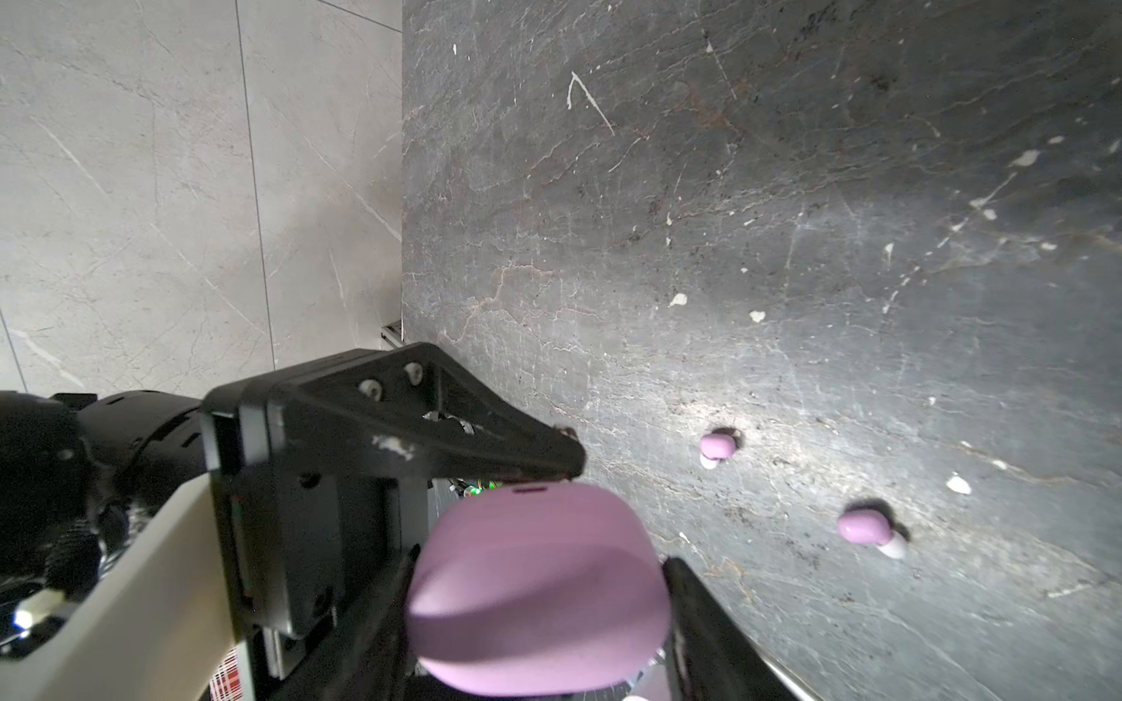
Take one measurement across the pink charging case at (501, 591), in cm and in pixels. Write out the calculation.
Actual size ≈ 5.4 cm
Edge pixels: (408, 597), (664, 581)
Apparent size = sqrt((664 - 408)^2 + (597 - 581)^2) = 256 px
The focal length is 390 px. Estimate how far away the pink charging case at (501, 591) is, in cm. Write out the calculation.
Distance = focal length * actual size / apparent size = 390 * 5.4 / 256 = 8.2 cm
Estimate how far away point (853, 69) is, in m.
0.189
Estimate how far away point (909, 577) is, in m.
0.197
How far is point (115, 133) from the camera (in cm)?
45.5
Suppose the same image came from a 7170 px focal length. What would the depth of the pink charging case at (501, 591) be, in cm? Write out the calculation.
Distance = focal length * actual size / apparent size = 7170 * 5.4 / 256 = 151.2 cm
